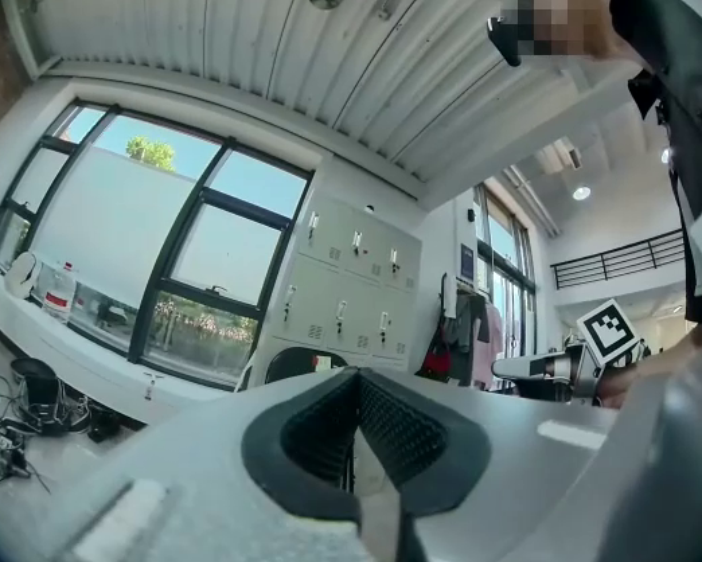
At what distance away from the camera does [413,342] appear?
1.861 m

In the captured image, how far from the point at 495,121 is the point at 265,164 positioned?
7.270ft

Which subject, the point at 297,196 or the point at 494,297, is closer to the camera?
the point at 297,196

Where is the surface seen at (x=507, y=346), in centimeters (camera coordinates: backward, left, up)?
(-327.8, -300.9, -130.6)

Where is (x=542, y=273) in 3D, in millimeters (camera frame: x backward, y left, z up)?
(-4202, -5096, 117)

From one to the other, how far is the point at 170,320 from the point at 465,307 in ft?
8.436

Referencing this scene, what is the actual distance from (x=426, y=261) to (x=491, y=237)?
8.364ft

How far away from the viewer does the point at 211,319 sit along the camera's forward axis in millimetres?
1429

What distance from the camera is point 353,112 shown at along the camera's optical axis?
150.9cm

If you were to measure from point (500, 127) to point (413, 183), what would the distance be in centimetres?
108.7

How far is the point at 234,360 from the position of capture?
147.1cm

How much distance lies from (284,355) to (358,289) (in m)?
0.539

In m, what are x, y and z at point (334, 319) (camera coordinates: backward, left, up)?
(-1.083, 0.090, -0.207)

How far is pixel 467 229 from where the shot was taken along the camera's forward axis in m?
2.619

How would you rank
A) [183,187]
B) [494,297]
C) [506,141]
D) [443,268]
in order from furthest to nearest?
[494,297]
[443,268]
[183,187]
[506,141]

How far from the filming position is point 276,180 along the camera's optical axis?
6.014 ft

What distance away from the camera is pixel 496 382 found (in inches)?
117.36

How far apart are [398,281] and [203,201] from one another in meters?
1.741

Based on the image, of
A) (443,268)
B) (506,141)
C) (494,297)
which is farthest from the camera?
(494,297)

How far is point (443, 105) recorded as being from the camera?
1.252 meters

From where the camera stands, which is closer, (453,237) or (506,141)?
(506,141)

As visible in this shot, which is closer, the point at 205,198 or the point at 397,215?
the point at 205,198

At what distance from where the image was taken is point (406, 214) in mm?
2104
